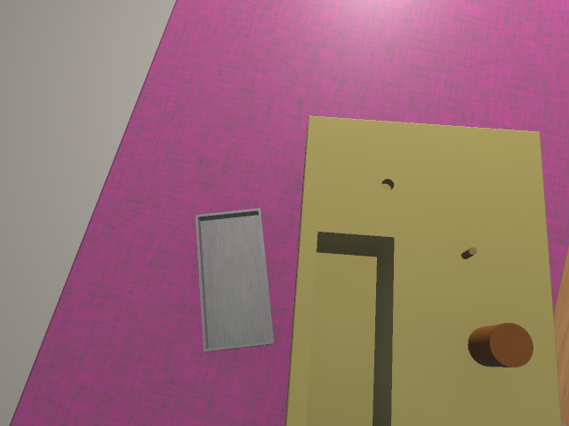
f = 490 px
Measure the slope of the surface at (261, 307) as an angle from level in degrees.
Approximately 0 degrees
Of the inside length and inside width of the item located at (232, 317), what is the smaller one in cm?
Approximately 3.9 cm
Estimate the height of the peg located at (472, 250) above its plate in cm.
Approximately 1.1 cm
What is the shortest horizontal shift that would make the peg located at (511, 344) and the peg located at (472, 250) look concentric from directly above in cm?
Approximately 4.7 cm
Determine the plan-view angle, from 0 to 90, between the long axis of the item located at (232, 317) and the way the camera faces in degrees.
Approximately 6 degrees
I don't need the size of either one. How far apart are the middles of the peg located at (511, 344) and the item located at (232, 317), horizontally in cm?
Approximately 14.1 cm
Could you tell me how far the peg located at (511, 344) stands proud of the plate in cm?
Approximately 2.8 cm
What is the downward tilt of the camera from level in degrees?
Approximately 73 degrees
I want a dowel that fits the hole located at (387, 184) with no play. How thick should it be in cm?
Approximately 0.7 cm
